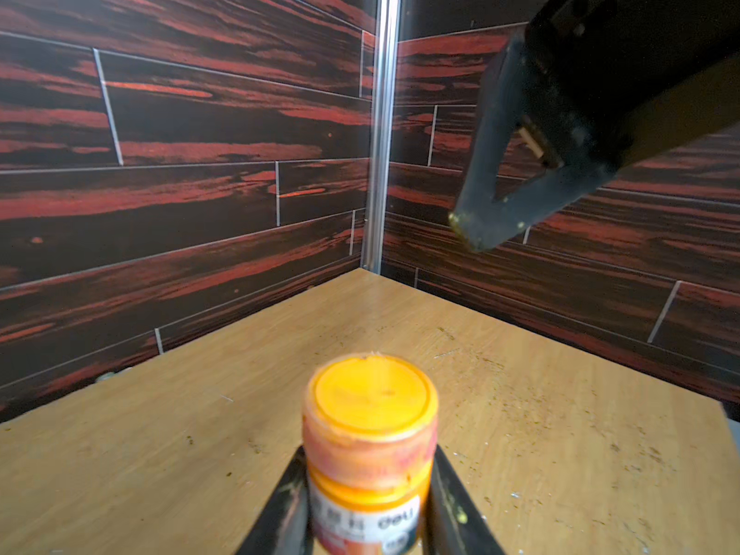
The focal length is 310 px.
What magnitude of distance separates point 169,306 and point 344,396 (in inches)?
19.43

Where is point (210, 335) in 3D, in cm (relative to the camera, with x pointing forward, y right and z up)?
(51.4, -26.8, -9.2)

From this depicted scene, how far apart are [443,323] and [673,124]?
20.11 inches

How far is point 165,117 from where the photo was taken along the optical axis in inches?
15.22

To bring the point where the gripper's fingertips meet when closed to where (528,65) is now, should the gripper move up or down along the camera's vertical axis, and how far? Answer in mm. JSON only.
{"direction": "up", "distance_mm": 129}

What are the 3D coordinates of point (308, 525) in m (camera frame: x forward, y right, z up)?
(0.077, -0.016, -0.058)

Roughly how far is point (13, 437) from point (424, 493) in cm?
48.9

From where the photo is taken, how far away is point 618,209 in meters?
0.504

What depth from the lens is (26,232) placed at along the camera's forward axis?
31.8 centimetres

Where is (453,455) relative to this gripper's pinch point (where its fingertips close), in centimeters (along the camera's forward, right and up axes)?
(26.1, 9.6, -13.9)

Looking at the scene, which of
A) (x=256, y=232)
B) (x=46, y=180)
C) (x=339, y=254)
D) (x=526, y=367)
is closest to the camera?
(x=46, y=180)

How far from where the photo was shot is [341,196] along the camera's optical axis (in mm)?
697

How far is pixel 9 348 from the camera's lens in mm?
334

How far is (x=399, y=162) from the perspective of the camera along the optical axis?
2.360ft

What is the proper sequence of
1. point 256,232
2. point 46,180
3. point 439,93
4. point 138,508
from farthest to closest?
point 439,93 → point 256,232 → point 46,180 → point 138,508

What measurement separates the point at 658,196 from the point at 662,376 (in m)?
0.279

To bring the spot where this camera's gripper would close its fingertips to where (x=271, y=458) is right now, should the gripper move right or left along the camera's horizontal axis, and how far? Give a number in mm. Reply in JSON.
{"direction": "left", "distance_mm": 105}

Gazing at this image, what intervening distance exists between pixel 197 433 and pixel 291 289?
340 mm

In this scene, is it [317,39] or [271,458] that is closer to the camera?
[271,458]

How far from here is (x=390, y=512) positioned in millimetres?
66

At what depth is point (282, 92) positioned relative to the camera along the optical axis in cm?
50.7

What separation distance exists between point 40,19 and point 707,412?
2.945 ft

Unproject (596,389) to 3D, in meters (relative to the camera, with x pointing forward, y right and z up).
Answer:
(0.475, 0.340, -0.158)

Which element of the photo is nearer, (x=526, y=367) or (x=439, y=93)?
(x=526, y=367)

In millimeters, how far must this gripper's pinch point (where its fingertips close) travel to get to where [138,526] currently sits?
305

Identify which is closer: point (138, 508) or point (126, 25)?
point (138, 508)

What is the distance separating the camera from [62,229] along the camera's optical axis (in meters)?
0.340
